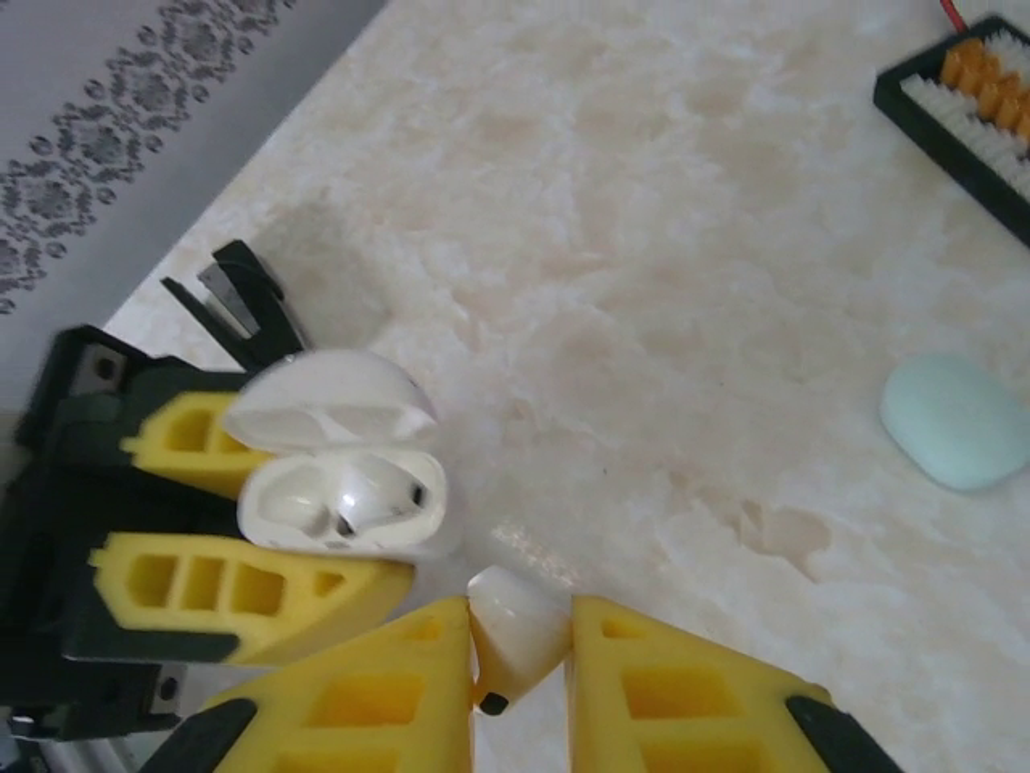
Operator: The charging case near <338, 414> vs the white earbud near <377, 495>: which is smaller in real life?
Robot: the white earbud
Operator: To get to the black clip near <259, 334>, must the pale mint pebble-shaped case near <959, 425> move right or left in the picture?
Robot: left
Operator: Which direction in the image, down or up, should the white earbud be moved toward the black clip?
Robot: up
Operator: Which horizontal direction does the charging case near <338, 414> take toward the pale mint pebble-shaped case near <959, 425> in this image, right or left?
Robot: right
